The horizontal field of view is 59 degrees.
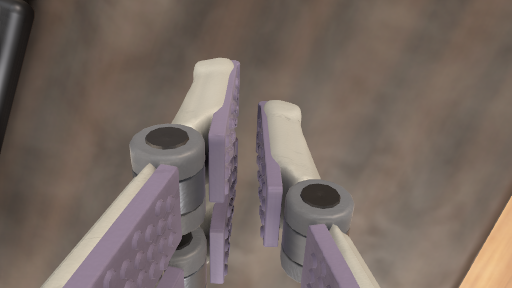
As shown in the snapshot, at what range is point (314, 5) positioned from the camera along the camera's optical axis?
22.5 cm

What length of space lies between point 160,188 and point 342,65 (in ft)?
0.565

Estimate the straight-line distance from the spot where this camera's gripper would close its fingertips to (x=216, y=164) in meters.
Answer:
0.035

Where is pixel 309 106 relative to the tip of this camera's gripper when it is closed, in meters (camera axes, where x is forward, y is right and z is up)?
(0.104, 0.031, 0.022)

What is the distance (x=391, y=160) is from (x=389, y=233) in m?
0.043

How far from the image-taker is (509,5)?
223 millimetres

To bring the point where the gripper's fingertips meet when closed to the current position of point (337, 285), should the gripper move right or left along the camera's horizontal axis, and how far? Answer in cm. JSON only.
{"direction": "right", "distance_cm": 1.7}

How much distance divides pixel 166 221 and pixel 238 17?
0.165m

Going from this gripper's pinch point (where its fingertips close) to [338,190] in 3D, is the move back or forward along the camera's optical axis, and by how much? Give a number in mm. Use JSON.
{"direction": "back", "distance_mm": 33}

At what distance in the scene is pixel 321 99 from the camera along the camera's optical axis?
0.236 metres

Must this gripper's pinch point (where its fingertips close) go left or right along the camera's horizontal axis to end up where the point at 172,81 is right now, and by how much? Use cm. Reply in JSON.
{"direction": "left", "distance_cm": 4.1}

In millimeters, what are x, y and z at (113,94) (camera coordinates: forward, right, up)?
(238, -75, 26)

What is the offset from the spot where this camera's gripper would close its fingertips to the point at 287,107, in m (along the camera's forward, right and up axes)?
(0.004, 0.012, 0.013)

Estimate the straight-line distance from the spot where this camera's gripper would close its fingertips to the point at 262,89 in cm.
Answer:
10.7

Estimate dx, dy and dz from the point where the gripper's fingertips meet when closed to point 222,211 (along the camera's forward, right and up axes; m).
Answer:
(-0.019, -0.006, -0.015)

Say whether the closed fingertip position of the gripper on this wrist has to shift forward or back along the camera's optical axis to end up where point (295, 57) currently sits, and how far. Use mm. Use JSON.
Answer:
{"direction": "forward", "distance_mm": 98}

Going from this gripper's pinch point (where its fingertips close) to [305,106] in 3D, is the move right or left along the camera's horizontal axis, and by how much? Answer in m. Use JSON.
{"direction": "right", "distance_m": 0.029}

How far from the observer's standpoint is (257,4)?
8.87 inches

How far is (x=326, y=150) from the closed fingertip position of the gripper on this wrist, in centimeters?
11.7

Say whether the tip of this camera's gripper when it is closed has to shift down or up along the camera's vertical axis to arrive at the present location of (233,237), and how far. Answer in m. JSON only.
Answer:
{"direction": "down", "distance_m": 0.051}
